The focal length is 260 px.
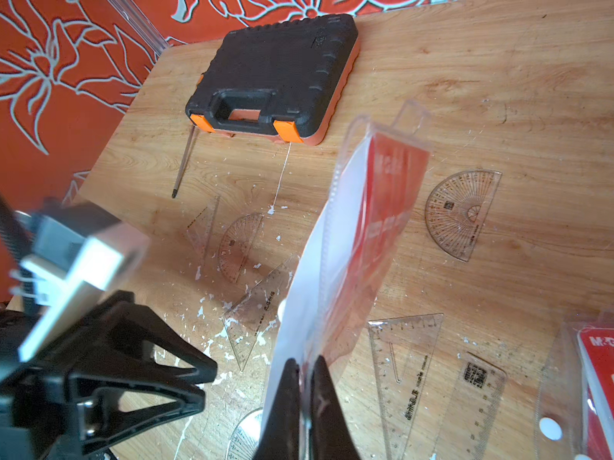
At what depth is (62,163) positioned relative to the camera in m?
0.622

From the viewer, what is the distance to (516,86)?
0.968ft

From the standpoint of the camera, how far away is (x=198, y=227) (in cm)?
41.7

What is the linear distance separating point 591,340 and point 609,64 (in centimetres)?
27.0

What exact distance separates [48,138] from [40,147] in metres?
0.027

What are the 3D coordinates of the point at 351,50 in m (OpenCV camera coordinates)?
(0.067, -0.253, 0.382)

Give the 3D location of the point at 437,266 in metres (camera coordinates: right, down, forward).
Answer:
(0.133, 0.034, 0.264)

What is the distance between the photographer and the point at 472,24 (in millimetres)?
349

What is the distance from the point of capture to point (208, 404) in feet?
1.005

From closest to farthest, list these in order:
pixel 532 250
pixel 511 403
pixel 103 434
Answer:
pixel 103 434 < pixel 511 403 < pixel 532 250

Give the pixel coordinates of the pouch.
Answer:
(360, 239)

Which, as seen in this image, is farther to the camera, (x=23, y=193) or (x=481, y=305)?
(x=23, y=193)

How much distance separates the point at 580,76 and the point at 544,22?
0.090m

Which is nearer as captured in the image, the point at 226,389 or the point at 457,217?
the point at 457,217

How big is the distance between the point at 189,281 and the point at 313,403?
1.170 feet

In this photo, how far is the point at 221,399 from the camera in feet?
0.994

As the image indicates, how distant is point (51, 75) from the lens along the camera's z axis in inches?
22.82

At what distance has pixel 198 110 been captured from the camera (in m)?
0.433
